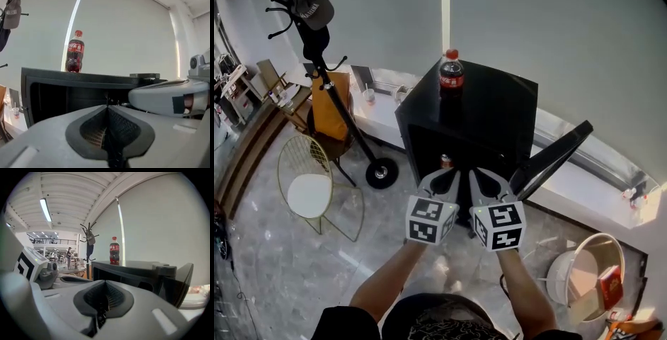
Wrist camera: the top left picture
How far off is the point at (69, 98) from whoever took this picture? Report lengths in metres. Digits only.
0.480

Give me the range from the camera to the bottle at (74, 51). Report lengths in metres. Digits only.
0.224

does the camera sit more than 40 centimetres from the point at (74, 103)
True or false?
True

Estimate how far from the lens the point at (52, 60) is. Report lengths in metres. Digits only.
0.640

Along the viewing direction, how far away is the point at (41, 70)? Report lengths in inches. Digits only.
5.9

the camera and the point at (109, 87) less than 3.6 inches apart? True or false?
False

